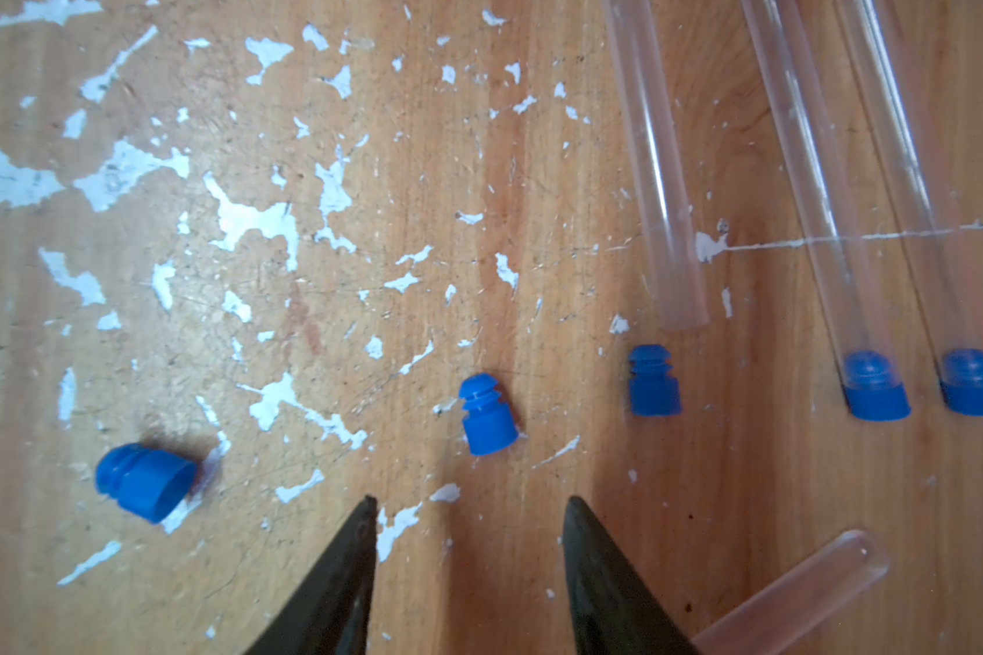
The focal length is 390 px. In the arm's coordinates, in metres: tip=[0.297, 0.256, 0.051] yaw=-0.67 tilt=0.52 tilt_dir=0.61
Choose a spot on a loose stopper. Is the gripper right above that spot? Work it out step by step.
Loose stopper: at (486, 414)
Spot straight below the gripper: (456, 463)
Offset right in the picture ≈ 0.009 m
Offset up in the picture ≈ 0.017 m
Picture right, in the arm's axes = (cos(yaw), sin(yaw)) = (cos(-0.67), sin(-0.67)) = (0.784, -0.621)
Picture up, in the arm's axes = (-sin(yaw), cos(yaw)) = (0.621, 0.784)
Move = offset right * picture right + offset up * picture up = 0.009 * (0.784, -0.621) + 0.017 * (0.621, 0.784) = (0.018, 0.008) m
New position = tip + move = (0.297, 0.256) + (0.018, 0.008) = (0.315, 0.264) m
Distance to move = sqrt(0.018^2 + 0.008^2) = 0.01970 m
Lined up (within 0.02 m)? 0.01970 < 0.02, so yes
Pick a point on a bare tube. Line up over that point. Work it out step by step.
Bare tube: at (789, 591)
Spot straight below the gripper: (456, 463)
Offset right in the picture ≈ 0.127 m
Offset up in the picture ≈ -0.051 m
Picture right, in the arm's axes = (cos(yaw), sin(yaw)) = (cos(-0.67), sin(-0.67)) = (0.784, -0.621)
Picture up, in the arm's axes = (-sin(yaw), cos(yaw)) = (0.621, 0.784)
Move = offset right * picture right + offset up * picture up = 0.127 * (0.784, -0.621) + (-0.051) * (0.621, 0.784) = (0.068, -0.119) m
New position = tip + move = (0.297, 0.256) + (0.068, -0.119) = (0.365, 0.137) m
Distance to move = sqrt(0.068^2 + (-0.119)^2) = 0.137 m
Already lined up (within 0.02 m)? 0.137 >= 0.02, so no
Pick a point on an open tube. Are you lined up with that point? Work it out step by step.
Open tube: at (653, 156)
Spot straight below the gripper: (456, 463)
Offset right in the picture ≈ 0.071 m
Offset up in the picture ≈ 0.100 m
Picture right, in the arm's axes = (cos(yaw), sin(yaw)) = (cos(-0.67), sin(-0.67)) = (0.784, -0.621)
Picture up, in the arm's axes = (-sin(yaw), cos(yaw)) = (0.621, 0.784)
Move = offset right * picture right + offset up * picture up = 0.071 * (0.784, -0.621) + 0.100 * (0.621, 0.784) = (0.118, 0.034) m
New position = tip + move = (0.297, 0.256) + (0.118, 0.034) = (0.415, 0.290) m
Distance to move = sqrt(0.118^2 + 0.034^2) = 0.123 m
Lined up (within 0.02 m)? 0.123 >= 0.02, so no
